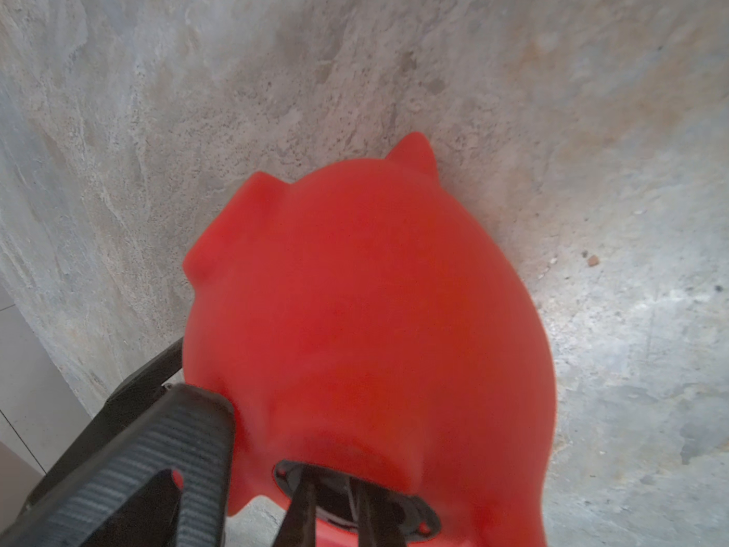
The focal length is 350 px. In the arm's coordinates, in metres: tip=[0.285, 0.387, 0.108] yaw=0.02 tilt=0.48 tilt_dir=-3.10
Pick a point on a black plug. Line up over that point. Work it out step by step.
Black plug: pixel (398, 510)
Spot straight below the gripper: (429, 320)
Offset right in the picture ≈ 0.018 m (measured parallel to the ground, though from here the point appears left of the landing spot)
Offset up in the picture ≈ 0.013 m (measured parallel to the ground, though from here the point appears below the landing spot)
Picture right, in the arm's axes = (cos(yaw), sin(yaw)) = (cos(0.02), sin(0.02)) = (1.000, 0.020)
Picture up, in the arm's axes = (-sin(yaw), cos(yaw)) = (-0.020, 1.000)
Move = offset right · picture right + offset up · picture up = 0.018 · (1.000, 0.020) + 0.013 · (-0.020, 1.000) = (0.018, 0.013) m
Target = tip + move = (0.285, 0.387) + (0.018, 0.013) = (0.303, 0.400) m
Distance to move = √(0.018² + 0.013²) = 0.022 m
Lined up already (within 0.02 m)? 0.022 ≥ 0.02, so no
